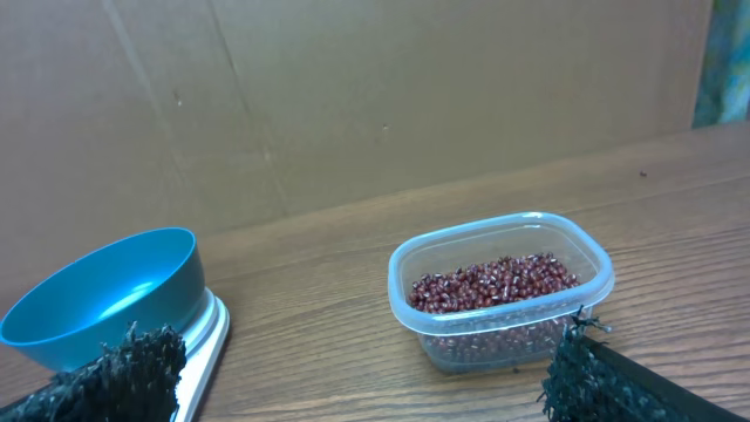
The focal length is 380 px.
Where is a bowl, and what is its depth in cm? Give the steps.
Pixel: (506, 334)
Edges: (395, 316), (611, 266)
Apparent span = √((611 − 395)² + (316 − 266)²) = 222 px
Real span ≈ 15.1 cm
Distance = focal length × real span ÷ apparent span = 380 × 15.1 ÷ 222 = 25.8 cm
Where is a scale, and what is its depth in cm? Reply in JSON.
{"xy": [204, 333], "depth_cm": 36.3}
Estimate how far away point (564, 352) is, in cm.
9.3
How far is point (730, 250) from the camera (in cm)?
34.3
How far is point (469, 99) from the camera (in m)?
0.567
